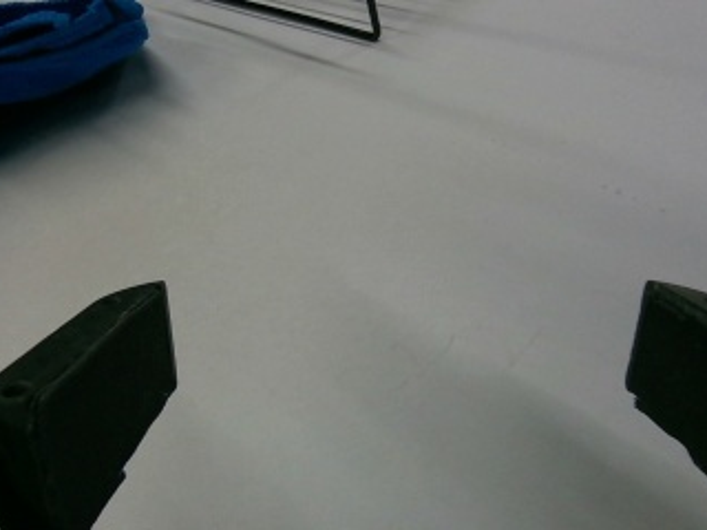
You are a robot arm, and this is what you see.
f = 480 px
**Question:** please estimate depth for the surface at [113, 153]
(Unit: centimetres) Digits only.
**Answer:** 25.1

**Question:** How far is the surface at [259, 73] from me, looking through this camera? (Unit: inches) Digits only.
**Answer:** 10.4

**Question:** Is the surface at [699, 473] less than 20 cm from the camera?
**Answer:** Yes

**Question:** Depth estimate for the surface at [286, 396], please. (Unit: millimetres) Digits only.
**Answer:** 148

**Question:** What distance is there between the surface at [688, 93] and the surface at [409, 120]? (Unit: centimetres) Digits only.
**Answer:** 10.9

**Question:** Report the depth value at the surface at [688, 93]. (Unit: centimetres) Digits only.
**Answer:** 18.5

